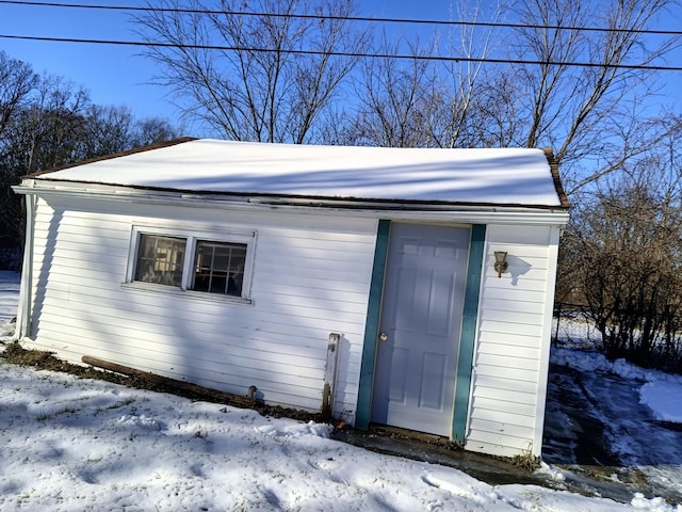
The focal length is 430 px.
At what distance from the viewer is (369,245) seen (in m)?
5.28

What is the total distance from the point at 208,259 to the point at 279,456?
2920 mm

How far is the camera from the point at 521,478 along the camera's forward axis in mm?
4203

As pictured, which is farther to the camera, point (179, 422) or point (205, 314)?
point (205, 314)

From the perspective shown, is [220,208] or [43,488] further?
[220,208]

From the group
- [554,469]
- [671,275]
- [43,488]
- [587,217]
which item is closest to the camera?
[43,488]

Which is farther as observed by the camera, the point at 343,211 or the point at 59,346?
the point at 59,346

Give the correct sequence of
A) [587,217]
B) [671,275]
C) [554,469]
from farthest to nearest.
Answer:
1. [587,217]
2. [671,275]
3. [554,469]

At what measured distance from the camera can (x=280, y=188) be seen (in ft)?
19.3

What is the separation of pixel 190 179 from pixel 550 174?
205 inches

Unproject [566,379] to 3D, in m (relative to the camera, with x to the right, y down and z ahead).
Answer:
(4.64, 2.53, 8.88)

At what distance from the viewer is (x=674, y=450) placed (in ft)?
17.7

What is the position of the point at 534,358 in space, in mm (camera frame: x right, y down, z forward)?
(2089, 1110, 4660)

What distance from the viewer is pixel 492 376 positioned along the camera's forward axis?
15.6ft

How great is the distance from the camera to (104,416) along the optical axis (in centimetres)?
458

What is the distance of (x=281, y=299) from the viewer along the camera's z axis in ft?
18.1

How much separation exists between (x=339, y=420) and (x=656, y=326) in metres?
8.71

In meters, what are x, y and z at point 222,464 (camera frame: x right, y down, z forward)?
(-1.03, 1.80, 3.73)

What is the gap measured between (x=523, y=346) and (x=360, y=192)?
2.64 meters

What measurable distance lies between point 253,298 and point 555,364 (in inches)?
315

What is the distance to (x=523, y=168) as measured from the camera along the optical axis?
21.4ft

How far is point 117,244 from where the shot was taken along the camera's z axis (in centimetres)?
631

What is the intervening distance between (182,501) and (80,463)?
1092mm
